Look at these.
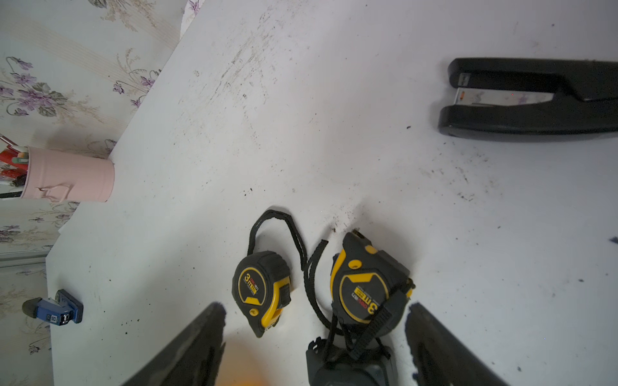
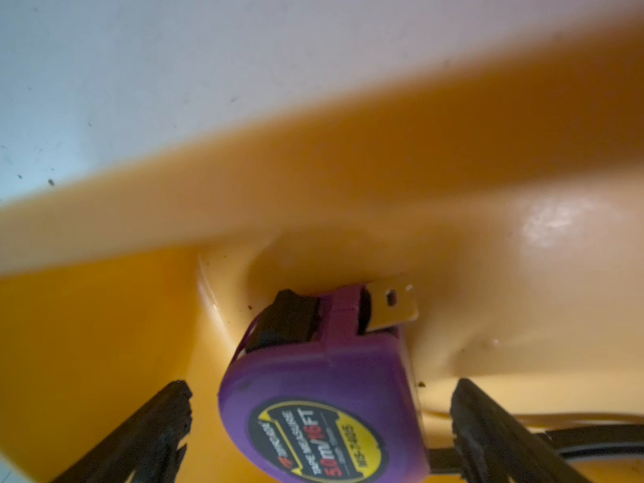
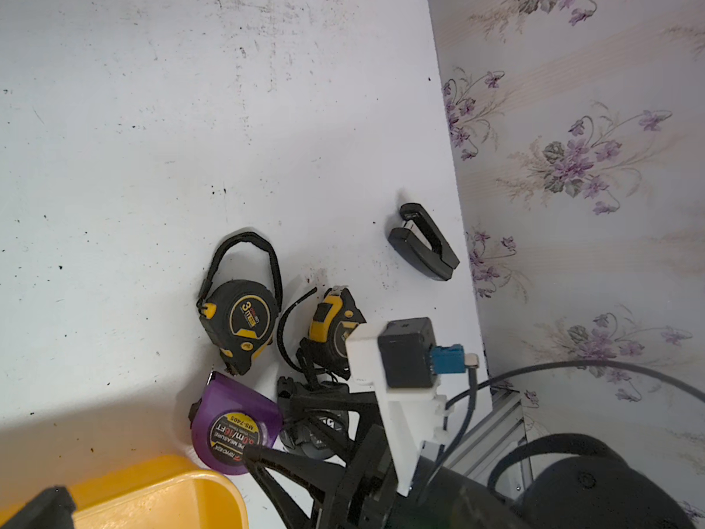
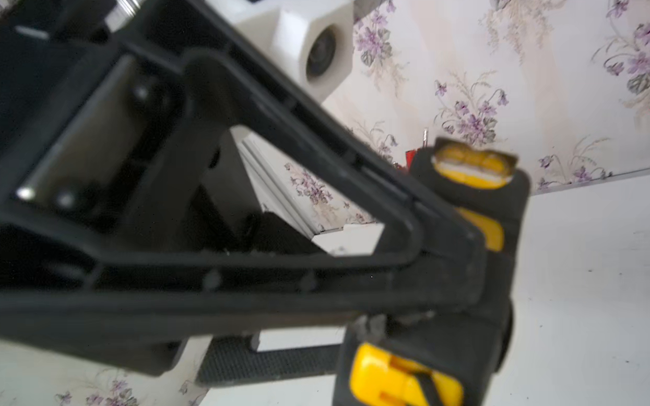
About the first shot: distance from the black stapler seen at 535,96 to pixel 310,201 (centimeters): 18.7
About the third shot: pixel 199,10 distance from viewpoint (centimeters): 32.9
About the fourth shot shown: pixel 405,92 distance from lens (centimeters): 60.7
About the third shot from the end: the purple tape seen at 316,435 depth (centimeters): 8.3
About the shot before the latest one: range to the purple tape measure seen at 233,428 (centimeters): 29.3
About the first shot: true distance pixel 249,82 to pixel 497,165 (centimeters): 29.0
